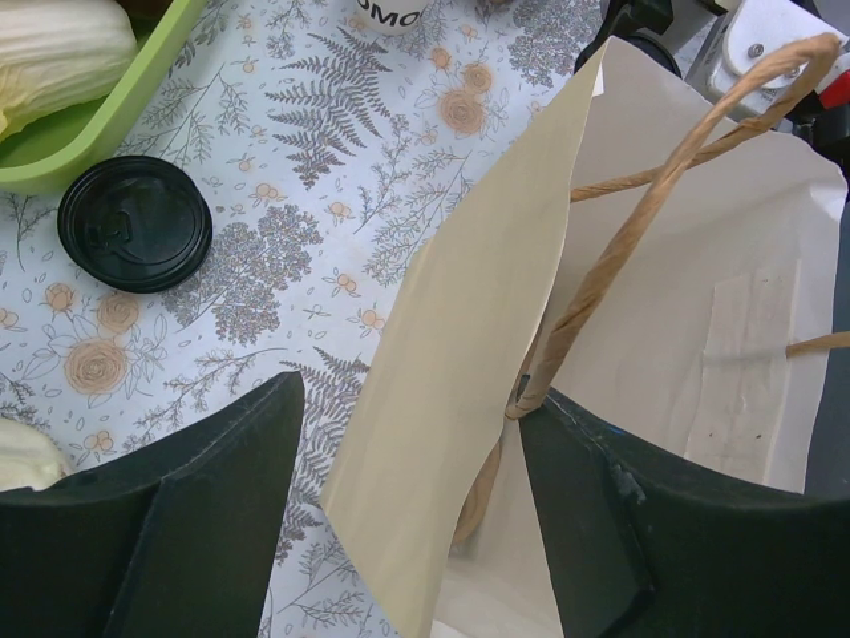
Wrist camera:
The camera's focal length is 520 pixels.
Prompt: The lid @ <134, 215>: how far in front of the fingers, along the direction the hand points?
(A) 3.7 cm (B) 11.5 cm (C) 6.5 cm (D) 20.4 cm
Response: (D) 20.4 cm

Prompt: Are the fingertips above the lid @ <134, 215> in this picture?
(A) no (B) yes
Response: (A) no

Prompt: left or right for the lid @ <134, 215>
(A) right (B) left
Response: (B) left

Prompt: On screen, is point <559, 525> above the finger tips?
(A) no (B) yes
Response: (A) no

